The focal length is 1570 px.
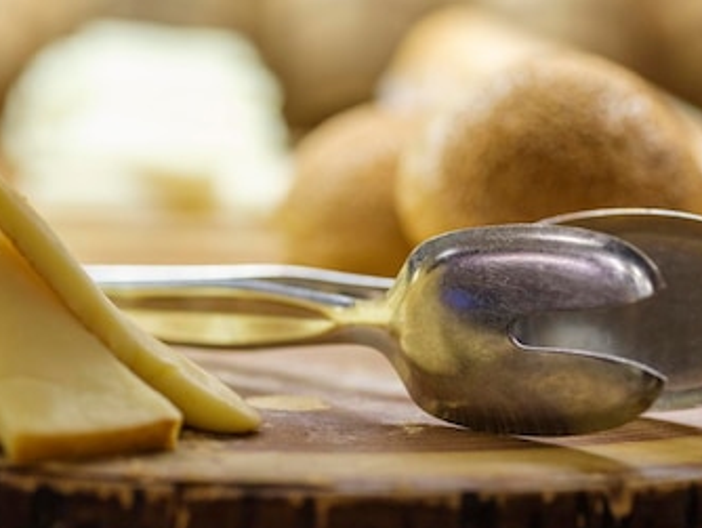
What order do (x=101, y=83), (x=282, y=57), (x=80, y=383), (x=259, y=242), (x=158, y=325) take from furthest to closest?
(x=282, y=57), (x=101, y=83), (x=259, y=242), (x=158, y=325), (x=80, y=383)

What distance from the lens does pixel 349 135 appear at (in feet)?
2.57

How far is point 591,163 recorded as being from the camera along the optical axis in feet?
2.05

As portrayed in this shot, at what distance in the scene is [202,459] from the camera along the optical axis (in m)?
0.42

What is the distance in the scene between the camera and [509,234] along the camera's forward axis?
0.47 meters

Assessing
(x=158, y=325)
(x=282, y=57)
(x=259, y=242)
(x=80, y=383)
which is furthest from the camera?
(x=282, y=57)

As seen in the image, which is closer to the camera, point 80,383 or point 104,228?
point 80,383

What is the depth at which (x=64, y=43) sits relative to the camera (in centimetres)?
212

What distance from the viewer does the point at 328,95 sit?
2150 mm

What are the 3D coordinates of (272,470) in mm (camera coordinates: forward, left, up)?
(412, 21, -54)

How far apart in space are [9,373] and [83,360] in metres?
0.02

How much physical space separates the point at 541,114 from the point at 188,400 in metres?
0.24

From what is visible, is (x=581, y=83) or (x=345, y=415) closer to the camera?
(x=345, y=415)

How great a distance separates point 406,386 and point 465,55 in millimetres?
561

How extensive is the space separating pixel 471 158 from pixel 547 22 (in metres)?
1.50

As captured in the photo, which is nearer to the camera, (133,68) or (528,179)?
(528,179)

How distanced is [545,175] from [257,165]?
2.54 feet

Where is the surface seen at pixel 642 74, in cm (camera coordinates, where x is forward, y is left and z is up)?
(212, -39, 25)

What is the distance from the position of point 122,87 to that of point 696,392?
1.03 meters

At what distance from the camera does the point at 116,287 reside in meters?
0.59

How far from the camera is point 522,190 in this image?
62 centimetres

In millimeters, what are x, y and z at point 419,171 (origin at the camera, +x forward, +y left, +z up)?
(670, -29, 39)

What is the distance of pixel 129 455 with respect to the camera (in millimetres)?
418
